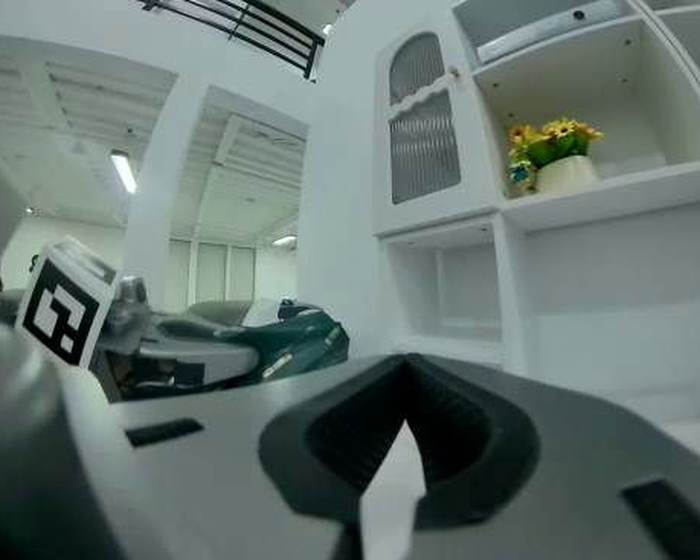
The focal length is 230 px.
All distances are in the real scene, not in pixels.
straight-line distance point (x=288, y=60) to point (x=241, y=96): 36.3 inches
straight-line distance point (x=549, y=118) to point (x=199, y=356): 32.4 inches
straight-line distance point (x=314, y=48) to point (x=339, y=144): 72.8 inches
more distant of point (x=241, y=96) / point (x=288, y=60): point (x=288, y=60)
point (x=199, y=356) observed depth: 6.7 inches
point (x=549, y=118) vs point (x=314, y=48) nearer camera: point (x=549, y=118)
